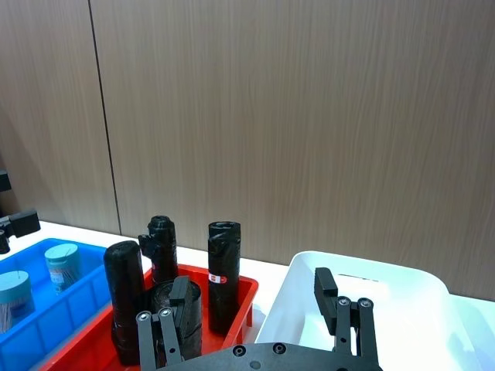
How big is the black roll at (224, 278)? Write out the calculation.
Real size ≈ 16.3 cm
Edge pixels: (224, 222), (224, 334)
Apparent size = 334 - 222 = 112 px
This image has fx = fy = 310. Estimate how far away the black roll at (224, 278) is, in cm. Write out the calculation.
Distance from the camera = focal length × real size / apparent size = 310 × 16.3 / 112 = 45.1 cm
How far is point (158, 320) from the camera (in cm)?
13.3
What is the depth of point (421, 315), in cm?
41.0
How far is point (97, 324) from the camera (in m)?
0.37
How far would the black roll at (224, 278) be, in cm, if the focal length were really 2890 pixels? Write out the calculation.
Distance from the camera = focal length × real size / apparent size = 2890 × 16.3 / 112 = 420.6 cm
